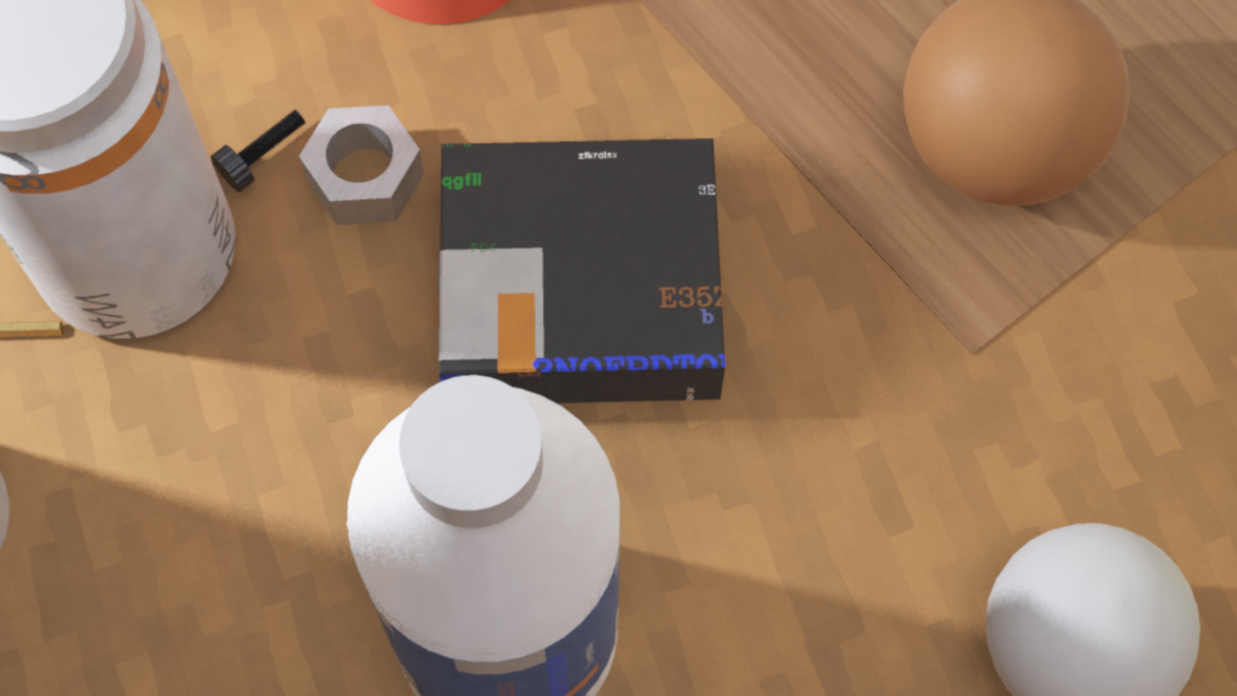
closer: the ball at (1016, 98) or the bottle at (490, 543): The bottle
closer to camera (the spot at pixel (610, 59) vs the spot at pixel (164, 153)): The spot at pixel (164, 153)
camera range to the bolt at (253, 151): 0.602 m
